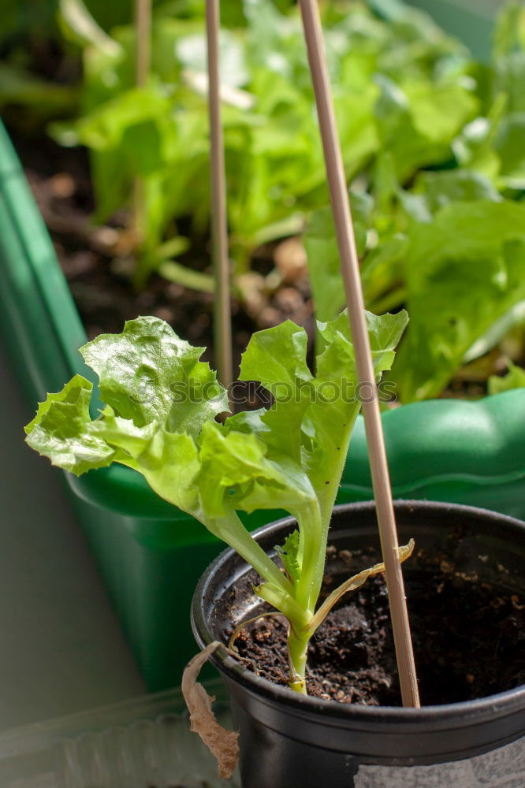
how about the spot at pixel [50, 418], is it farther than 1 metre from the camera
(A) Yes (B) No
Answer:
B
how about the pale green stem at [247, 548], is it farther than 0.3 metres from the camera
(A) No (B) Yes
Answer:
B
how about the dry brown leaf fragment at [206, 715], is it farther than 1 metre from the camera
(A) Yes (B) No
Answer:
B
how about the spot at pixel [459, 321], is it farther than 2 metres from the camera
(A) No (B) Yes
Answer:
A
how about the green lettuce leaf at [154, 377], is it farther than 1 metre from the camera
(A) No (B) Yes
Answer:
A
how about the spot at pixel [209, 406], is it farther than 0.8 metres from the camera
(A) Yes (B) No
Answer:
B
